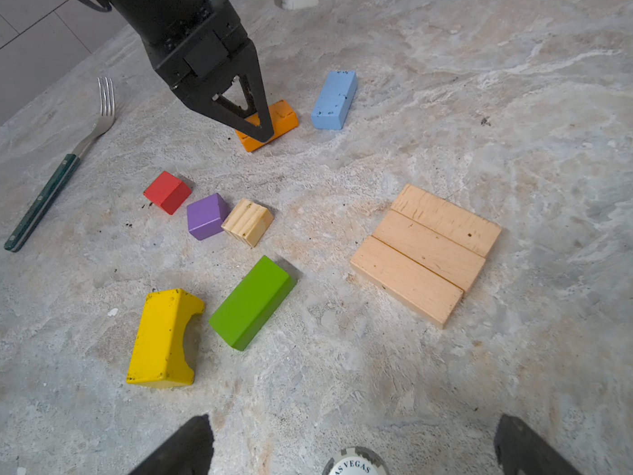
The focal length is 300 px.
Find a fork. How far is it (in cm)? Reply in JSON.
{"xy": [63, 168], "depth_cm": 34.4}
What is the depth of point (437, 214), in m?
0.22
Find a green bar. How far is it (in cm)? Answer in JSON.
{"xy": [252, 301], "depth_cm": 21.7}
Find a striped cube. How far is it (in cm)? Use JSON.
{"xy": [246, 222], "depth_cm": 24.9}
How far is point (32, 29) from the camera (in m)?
0.47
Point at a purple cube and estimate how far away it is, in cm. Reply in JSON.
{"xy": [205, 216], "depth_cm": 26.1}
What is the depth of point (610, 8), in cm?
29.2
